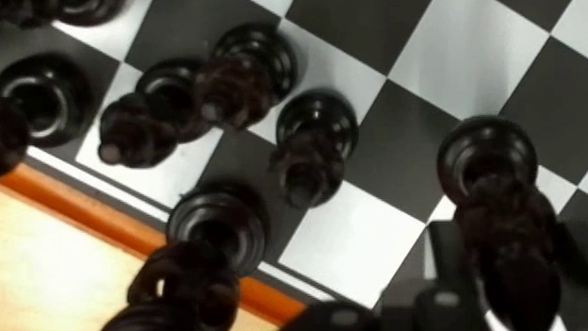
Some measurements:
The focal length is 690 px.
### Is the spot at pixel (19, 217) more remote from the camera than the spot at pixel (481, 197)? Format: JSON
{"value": true}

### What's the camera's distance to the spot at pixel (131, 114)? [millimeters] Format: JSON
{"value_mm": 193}

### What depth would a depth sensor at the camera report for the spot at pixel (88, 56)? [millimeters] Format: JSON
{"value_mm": 244}

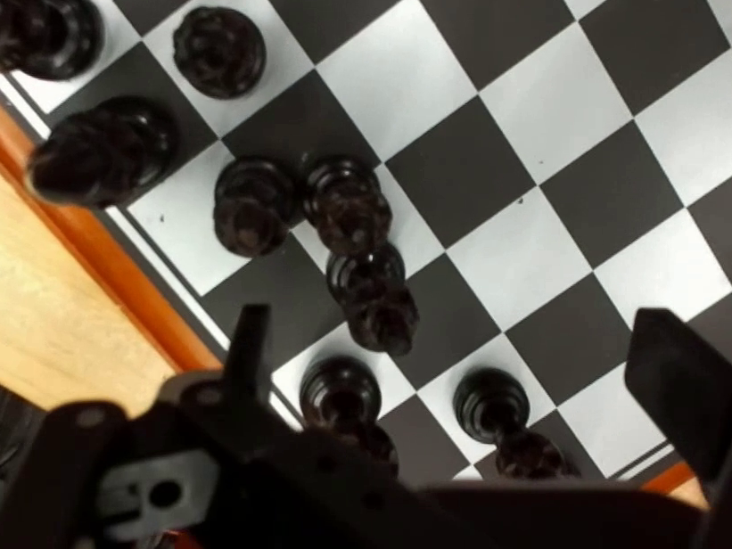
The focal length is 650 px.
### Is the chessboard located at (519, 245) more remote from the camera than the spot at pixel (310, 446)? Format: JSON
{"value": true}

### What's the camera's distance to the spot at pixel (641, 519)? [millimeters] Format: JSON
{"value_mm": 92}

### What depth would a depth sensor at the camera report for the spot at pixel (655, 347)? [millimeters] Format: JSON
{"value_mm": 153}

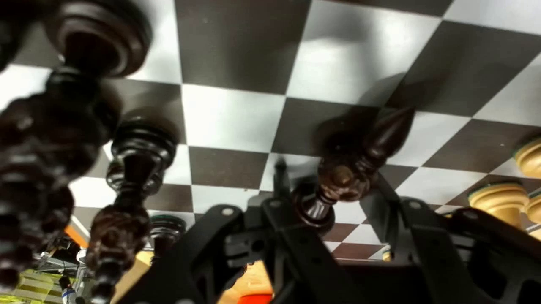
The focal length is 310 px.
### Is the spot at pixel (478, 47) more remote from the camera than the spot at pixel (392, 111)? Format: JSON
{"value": false}

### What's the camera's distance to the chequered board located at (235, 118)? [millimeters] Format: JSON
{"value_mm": 131}

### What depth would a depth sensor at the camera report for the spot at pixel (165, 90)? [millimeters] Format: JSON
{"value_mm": 118}

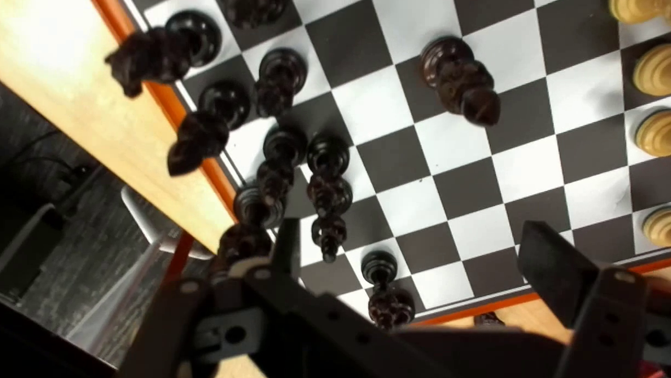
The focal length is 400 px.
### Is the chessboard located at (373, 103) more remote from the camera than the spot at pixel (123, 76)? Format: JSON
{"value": true}

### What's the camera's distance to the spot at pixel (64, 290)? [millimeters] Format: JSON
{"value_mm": 1741}

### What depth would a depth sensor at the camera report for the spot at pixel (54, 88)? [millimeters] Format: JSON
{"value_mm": 267}

